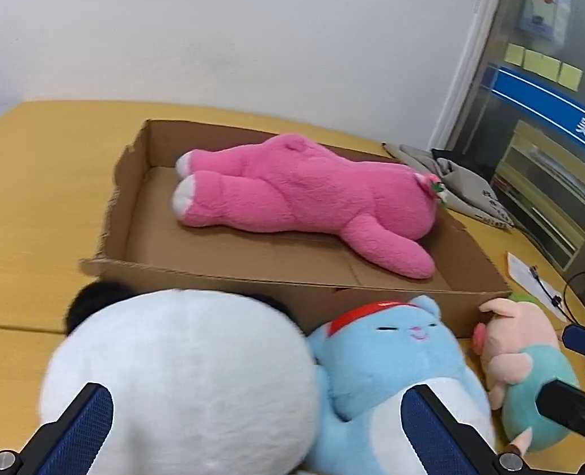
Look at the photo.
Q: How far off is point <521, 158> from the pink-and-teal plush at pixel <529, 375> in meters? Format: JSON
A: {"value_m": 0.953}
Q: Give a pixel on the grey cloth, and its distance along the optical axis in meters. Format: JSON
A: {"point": [461, 183], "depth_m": 0.811}
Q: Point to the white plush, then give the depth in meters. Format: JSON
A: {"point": [189, 404], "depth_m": 0.124}
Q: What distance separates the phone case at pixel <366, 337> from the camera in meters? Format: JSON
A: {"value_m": null}
